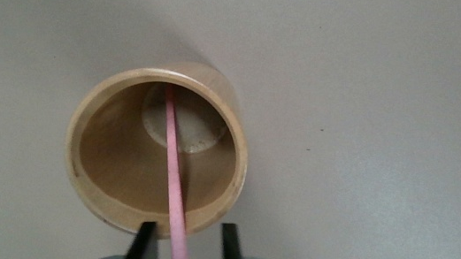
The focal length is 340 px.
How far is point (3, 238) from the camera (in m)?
0.308
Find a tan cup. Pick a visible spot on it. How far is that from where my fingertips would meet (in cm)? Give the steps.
Where the fingertips would meet: pixel (191, 243), depth ≈ 16.4 cm
Tan cup: pixel (116, 139), depth ≈ 21.1 cm
Ahead = object depth − fingertip depth = 21.1 − 16.4 = 4.7 cm
Right of the fingertips ≈ -4.9 cm
Down from the fingertips ≈ -4.7 cm
Distance = √(ahead² + right² + down²) = √(4.7² + (-4.9)² + (-4.7)²) = 8.3 cm
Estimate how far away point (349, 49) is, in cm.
25.9
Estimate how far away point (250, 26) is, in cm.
26.0
